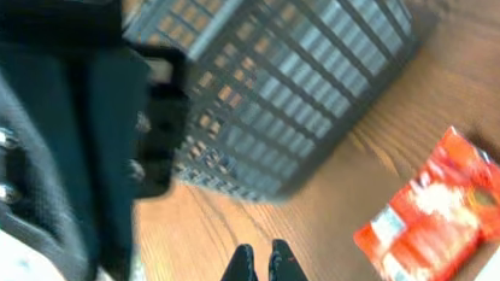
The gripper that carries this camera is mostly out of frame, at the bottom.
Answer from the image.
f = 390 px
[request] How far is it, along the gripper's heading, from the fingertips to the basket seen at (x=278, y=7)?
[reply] approx. 344 mm
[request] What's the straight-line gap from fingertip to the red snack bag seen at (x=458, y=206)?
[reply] approx. 340 mm
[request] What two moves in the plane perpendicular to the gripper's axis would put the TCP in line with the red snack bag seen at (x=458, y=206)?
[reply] 194 mm right and 148 mm down
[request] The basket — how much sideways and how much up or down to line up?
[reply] 24 mm right and 19 mm up
